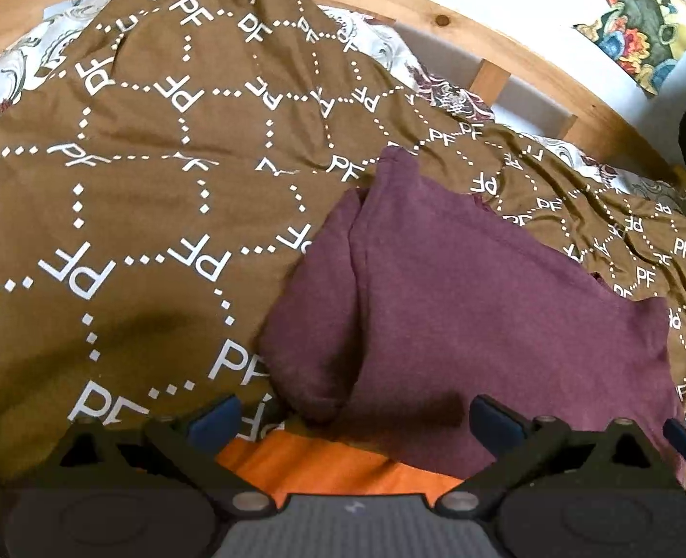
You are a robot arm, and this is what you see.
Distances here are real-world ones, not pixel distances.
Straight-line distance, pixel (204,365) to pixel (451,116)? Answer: approximately 41.3 cm
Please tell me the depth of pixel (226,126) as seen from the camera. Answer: approximately 23.6 cm
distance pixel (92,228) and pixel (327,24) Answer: approximately 31.2 cm
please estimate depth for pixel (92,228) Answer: approximately 14.6 cm
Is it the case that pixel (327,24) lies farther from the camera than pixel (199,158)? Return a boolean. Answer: true
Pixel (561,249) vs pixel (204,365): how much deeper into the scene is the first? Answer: approximately 18.7 cm
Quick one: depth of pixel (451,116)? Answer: approximately 41.6 cm
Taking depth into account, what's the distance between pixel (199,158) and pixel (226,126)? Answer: approximately 4.1 cm
